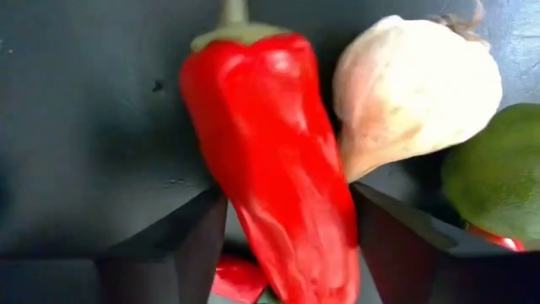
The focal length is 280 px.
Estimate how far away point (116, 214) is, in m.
0.105
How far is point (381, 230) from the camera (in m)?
0.081
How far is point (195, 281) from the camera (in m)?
0.072
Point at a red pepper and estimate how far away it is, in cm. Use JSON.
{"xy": [250, 77], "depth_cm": 6.9}
